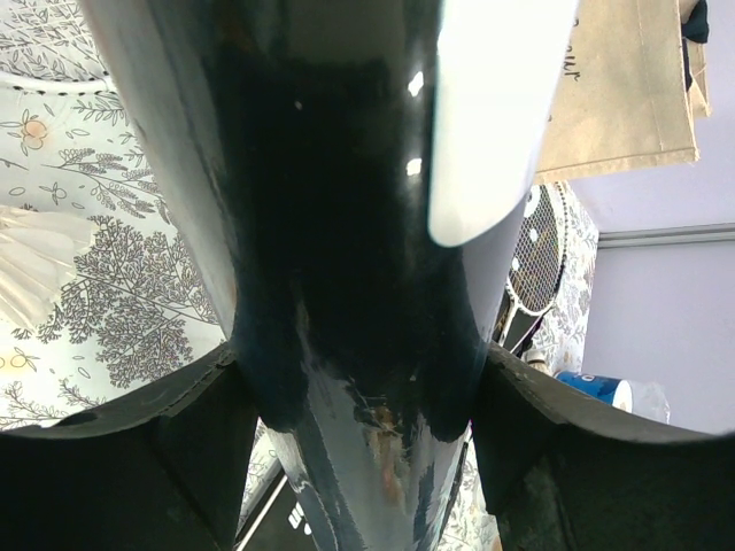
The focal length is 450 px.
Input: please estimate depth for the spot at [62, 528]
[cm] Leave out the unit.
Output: 5.4
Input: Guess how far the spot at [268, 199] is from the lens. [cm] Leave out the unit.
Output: 6.3
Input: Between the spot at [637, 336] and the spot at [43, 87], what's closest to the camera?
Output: spot at [43, 87]
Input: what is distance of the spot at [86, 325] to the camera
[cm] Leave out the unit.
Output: 26.7
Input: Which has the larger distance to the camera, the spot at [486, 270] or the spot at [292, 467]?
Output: spot at [292, 467]
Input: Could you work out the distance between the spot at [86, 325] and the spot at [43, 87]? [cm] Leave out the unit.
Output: 13.9
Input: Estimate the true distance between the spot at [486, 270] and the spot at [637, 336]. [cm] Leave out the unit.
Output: 96.8
